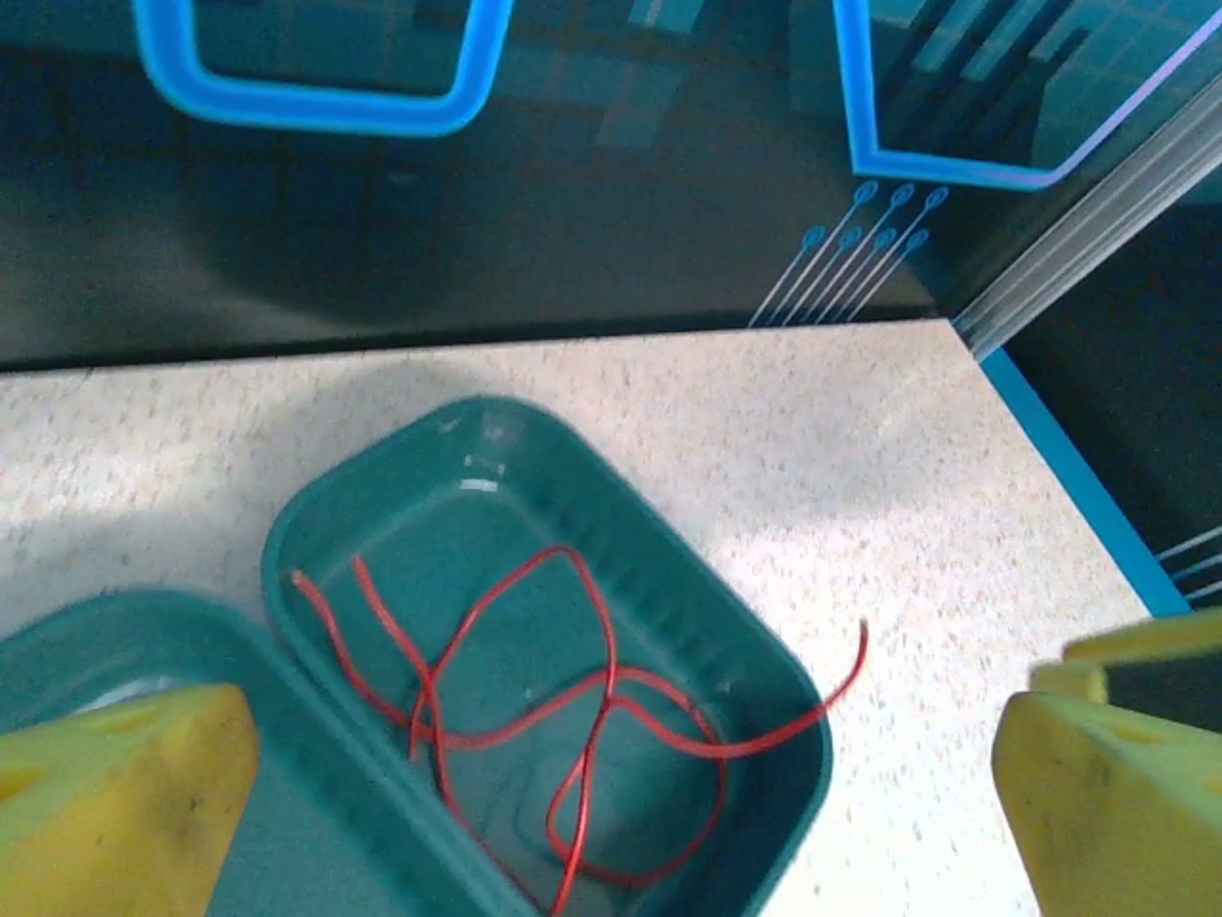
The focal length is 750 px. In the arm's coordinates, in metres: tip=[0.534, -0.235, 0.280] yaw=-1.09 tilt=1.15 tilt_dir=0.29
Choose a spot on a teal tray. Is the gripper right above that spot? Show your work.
Teal tray: pixel (485, 482)
Where the gripper would land: (365, 913)
Error right in the picture ≈ 0.023 m
Error up in the picture ≈ 0.201 m
Picture right, in the arm's axes = (cos(yaw), sin(yaw)) = (cos(-1.09), sin(-1.09)) = (0.462, -0.887)
Picture up, in the arm's axes = (-sin(yaw), cos(yaw)) = (0.887, 0.462)
Move = error right × picture right + error up × picture up = 0.023 × (0.462, -0.887) + 0.201 × (0.887, 0.462) = (0.189, 0.072) m
Goal = tip + move = (0.534, -0.235) + (0.189, 0.072) = (0.723, -0.163) m
Length of the move = √(0.189² + 0.072²) = 0.202 m
Lined up (within 0.02 m)? 0.202 ≥ 0.02, so no
